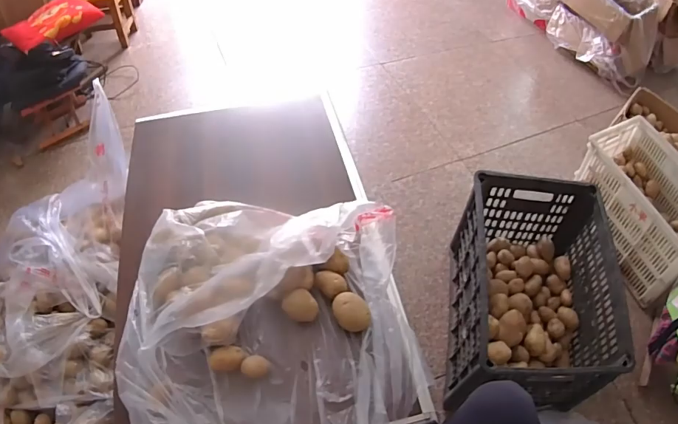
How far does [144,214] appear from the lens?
903 mm

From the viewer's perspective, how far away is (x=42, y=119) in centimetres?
134.2

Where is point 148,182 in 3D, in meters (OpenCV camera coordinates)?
(-0.432, -0.061, 0.968)

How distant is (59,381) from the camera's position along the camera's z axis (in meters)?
0.802

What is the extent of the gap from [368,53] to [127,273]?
127.5cm

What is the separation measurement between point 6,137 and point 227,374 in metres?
1.312

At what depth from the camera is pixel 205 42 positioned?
5.733 ft

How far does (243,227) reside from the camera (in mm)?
828

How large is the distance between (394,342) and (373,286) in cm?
10.4

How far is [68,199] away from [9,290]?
287 millimetres

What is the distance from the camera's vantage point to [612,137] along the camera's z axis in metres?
1.178

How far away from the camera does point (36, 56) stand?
3.912ft

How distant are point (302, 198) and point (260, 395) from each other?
0.418m

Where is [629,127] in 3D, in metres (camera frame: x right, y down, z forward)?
(0.937, -0.236, 1.217)

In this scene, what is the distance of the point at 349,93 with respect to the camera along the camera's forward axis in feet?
5.144

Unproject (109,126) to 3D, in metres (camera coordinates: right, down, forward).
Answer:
(-0.518, -0.186, 0.921)

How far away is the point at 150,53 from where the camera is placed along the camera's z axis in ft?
5.519
